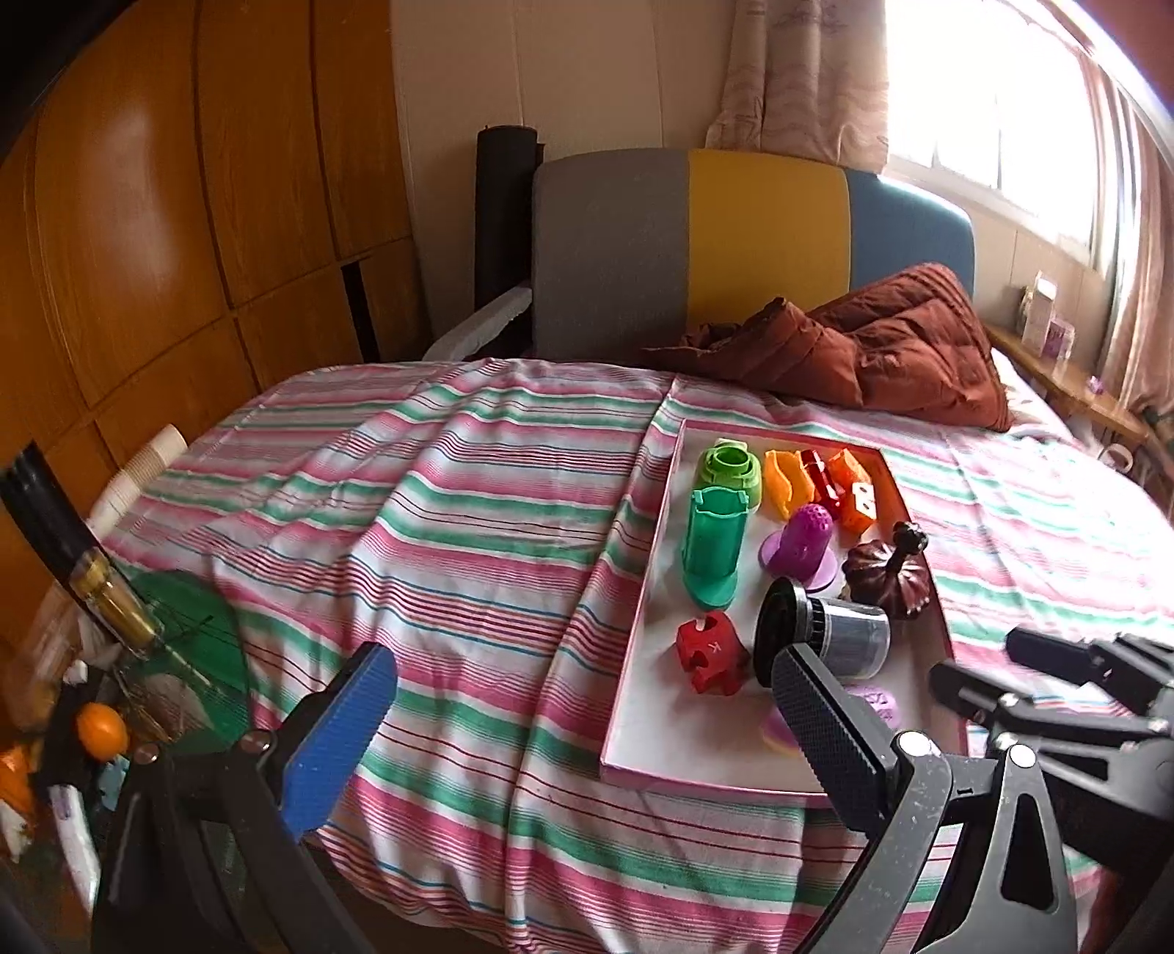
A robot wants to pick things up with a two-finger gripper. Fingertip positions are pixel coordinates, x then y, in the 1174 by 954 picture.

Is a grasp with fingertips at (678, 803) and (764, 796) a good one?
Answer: No

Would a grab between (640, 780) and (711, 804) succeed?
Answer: No

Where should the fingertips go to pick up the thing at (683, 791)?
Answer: [[649, 819], [700, 765]]

